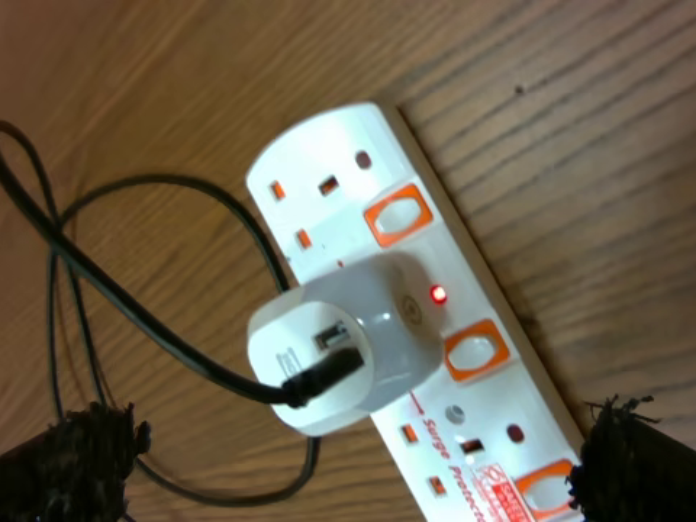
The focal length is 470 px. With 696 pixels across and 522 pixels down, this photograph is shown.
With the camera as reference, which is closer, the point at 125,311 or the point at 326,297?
the point at 125,311

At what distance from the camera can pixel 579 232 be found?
0.522ft

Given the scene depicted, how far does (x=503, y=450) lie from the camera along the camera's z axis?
0.529 feet

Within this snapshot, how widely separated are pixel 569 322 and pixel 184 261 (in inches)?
7.82

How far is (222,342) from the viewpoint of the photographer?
0.264 metres

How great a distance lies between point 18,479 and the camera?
0.215 feet

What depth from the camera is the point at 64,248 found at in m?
0.131

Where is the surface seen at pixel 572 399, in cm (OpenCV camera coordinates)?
(8.3, 5.1, 17.1)

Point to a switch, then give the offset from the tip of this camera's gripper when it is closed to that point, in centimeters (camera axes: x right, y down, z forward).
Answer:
(395, 215), offset (1.4, -5.1, 7.2)

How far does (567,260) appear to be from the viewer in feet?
0.534

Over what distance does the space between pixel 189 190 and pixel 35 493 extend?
7.94 inches

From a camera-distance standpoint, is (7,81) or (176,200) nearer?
(176,200)

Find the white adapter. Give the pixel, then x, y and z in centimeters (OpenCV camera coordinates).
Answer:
(389, 322), at (1.2, 1.8, 13.9)

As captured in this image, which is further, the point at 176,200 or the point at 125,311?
the point at 176,200

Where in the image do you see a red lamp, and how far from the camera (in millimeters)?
[440, 295], 165 millimeters

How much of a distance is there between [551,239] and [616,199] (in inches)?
0.97

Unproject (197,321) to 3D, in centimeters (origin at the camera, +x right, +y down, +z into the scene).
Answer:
(-8.5, 3.4, 27.1)

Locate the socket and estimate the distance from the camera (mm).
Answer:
(486, 392), 162 mm

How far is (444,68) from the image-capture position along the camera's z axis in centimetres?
17.1

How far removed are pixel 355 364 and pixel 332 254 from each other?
54mm

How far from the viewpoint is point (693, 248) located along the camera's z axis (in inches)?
5.63
